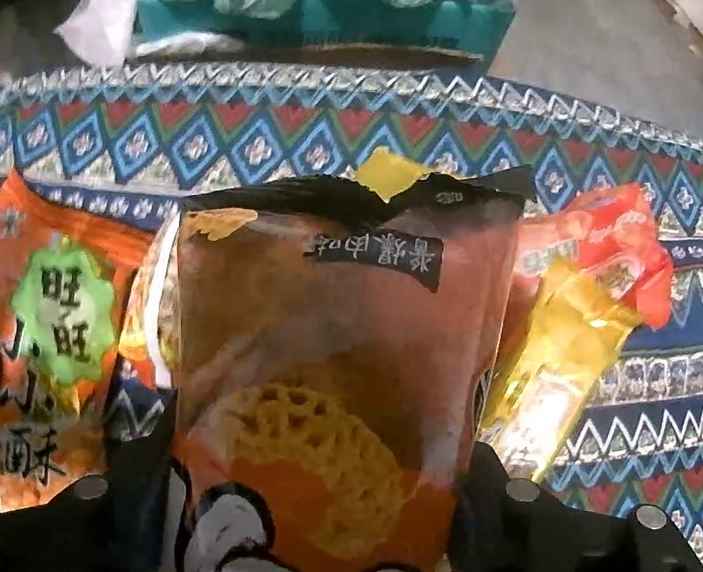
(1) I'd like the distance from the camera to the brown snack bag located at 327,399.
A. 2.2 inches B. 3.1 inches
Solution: B. 3.1 inches
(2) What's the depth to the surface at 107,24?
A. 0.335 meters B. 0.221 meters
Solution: A. 0.335 meters
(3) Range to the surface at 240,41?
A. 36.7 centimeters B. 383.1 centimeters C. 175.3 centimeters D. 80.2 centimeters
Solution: A. 36.7 centimeters
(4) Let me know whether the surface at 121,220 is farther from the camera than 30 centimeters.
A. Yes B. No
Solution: B. No
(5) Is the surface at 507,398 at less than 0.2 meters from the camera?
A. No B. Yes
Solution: B. Yes
